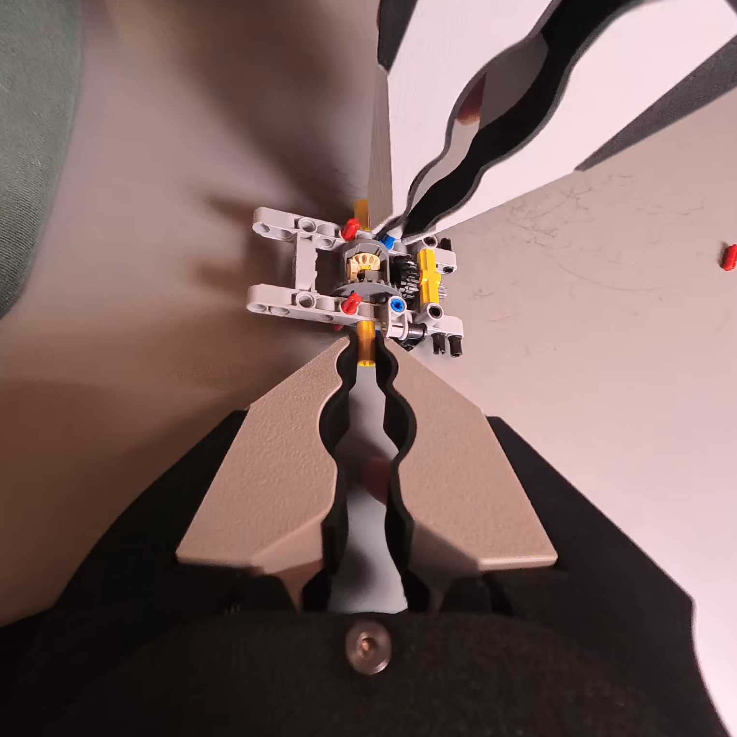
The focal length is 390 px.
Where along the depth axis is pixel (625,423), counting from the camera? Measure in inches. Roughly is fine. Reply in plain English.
Pixel (625,423) lies at roughly 7 inches from the camera.
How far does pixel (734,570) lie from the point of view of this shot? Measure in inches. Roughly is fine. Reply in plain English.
The range from the camera to pixel (734,570) is 6 inches.
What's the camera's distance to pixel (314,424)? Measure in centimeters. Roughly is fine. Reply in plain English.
Along the camera's viewing axis, pixel (314,424) is 9 centimeters out.
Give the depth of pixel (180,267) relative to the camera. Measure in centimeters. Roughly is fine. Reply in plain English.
The camera is separated from pixel (180,267) by 16 centimeters.
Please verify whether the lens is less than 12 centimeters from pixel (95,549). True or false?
True
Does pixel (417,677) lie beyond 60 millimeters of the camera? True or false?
False
